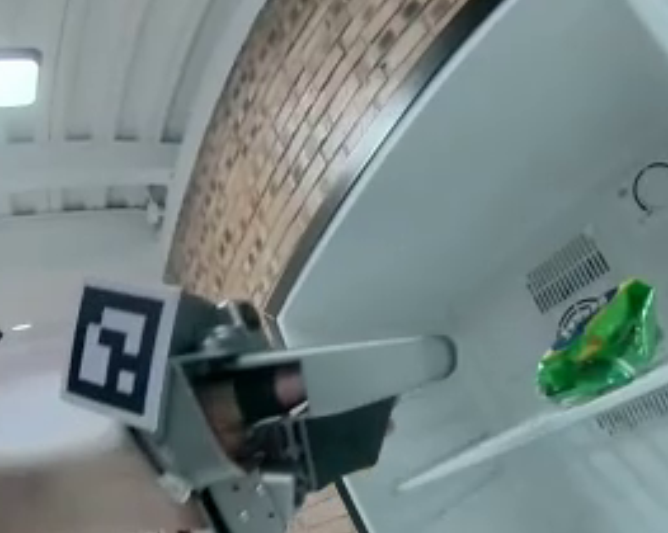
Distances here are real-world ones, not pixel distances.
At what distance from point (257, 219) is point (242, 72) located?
1.814ft

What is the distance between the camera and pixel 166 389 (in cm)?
15.5

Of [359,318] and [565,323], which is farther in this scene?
[359,318]

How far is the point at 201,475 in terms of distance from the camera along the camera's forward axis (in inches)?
5.98

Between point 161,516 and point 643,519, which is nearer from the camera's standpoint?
point 161,516

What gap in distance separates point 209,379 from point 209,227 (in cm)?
149.7

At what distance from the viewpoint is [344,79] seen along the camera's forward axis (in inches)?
35.43

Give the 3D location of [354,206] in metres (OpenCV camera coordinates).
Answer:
(0.013, -0.040, 0.272)

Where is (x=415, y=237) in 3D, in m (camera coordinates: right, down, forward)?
(0.065, -0.025, 0.321)

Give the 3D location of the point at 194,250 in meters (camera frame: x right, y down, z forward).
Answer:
(-0.593, -0.084, 1.762)

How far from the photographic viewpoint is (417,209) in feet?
0.96

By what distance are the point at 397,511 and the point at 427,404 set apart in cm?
12.0

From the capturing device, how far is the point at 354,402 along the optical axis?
16.6cm

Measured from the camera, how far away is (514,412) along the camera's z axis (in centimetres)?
36.4

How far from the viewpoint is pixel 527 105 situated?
0.23 metres

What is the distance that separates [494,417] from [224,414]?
0.33 metres

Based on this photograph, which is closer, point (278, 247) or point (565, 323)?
point (565, 323)

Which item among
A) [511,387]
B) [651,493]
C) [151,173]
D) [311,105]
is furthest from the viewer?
[151,173]

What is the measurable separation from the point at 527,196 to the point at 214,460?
11.88 inches

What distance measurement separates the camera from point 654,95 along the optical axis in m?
0.21

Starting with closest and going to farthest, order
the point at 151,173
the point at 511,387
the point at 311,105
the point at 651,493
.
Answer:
the point at 651,493 → the point at 511,387 → the point at 311,105 → the point at 151,173

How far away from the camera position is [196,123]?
1.67m

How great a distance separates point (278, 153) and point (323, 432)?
1.02 meters
